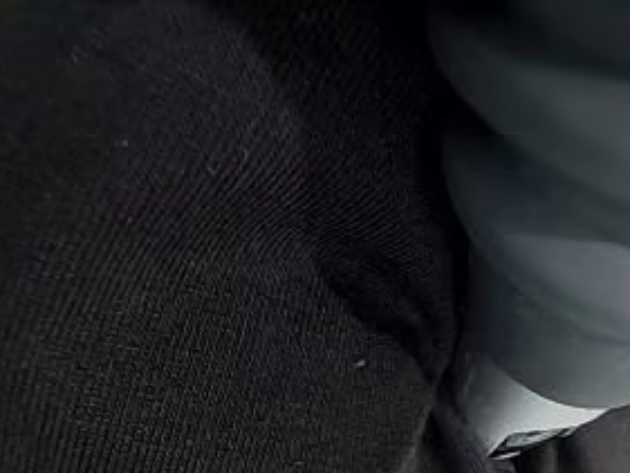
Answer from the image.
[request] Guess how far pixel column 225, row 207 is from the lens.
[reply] approx. 6.8 cm
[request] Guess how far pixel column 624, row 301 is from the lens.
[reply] approx. 7.0 cm
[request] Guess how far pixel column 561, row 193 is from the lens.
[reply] approx. 7.1 cm
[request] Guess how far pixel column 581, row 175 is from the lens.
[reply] approx. 6.8 cm
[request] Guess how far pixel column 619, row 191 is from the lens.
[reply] approx. 6.7 cm
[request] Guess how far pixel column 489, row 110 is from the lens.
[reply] approx. 7.2 cm
